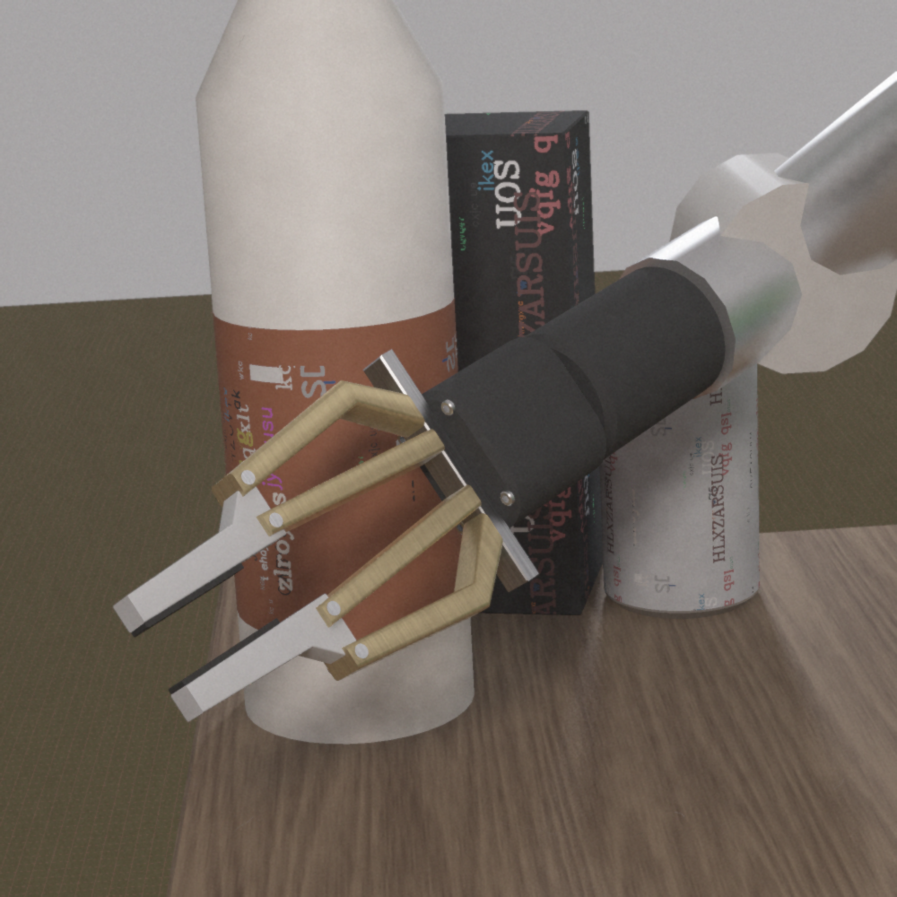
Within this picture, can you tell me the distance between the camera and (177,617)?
10.210 ft

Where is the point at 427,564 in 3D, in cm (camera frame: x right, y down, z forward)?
(-0.8, 4.2, 79.3)

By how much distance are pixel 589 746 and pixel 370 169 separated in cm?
22.0

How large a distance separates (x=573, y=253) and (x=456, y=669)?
183mm

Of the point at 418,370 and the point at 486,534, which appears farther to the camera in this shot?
the point at 418,370

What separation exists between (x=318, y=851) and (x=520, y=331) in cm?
25.8

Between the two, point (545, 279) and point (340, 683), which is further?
point (545, 279)

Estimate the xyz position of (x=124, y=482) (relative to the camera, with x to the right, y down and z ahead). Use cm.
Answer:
(-56.1, 5.8, 379.0)

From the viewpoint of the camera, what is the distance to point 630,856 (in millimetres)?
702

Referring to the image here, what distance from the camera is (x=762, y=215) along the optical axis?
0.779 metres

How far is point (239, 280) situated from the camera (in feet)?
2.510

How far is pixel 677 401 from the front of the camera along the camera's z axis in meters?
0.751

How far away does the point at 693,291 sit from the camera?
0.756 metres

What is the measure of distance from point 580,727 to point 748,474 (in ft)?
0.502

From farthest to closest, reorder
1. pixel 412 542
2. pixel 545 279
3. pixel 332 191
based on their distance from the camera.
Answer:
pixel 545 279, pixel 332 191, pixel 412 542

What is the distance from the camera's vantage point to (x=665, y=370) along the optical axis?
73.6cm

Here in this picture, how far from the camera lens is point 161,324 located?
502.3 cm

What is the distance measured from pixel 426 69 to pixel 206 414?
3472mm

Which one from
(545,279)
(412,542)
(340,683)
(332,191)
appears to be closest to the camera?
(412,542)

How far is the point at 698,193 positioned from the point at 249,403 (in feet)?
0.640

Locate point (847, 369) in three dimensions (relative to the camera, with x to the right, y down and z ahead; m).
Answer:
(0.782, -0.156, 4.296)

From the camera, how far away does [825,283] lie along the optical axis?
788 millimetres

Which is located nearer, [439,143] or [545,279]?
[439,143]
